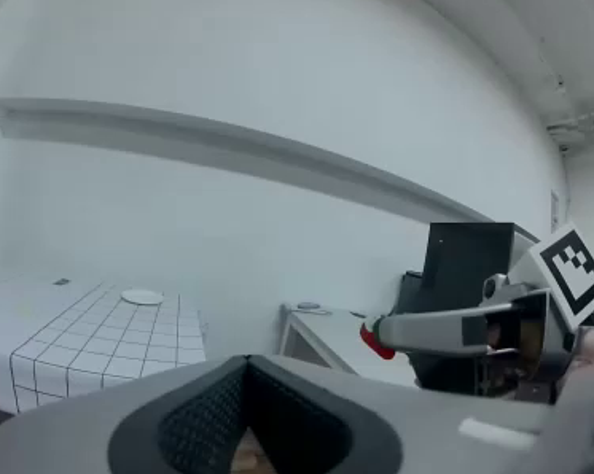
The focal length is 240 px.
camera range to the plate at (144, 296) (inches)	28.4
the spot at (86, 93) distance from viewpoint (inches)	26.0
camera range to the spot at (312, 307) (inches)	44.5
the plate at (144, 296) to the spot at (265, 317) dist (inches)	21.5
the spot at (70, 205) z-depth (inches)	28.2
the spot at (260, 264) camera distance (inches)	40.8
